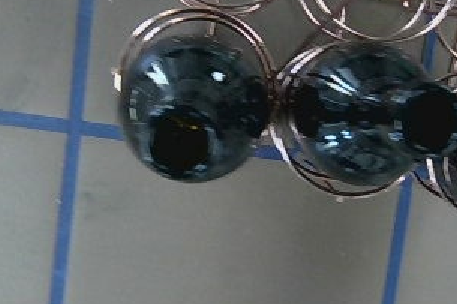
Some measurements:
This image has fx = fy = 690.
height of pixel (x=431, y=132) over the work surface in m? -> 0.238 metres
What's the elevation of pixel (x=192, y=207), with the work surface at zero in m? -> 0.000 metres
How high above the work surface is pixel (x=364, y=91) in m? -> 0.180 metres
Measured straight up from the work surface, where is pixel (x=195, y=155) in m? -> 0.247 metres
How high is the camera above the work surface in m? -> 0.492 metres
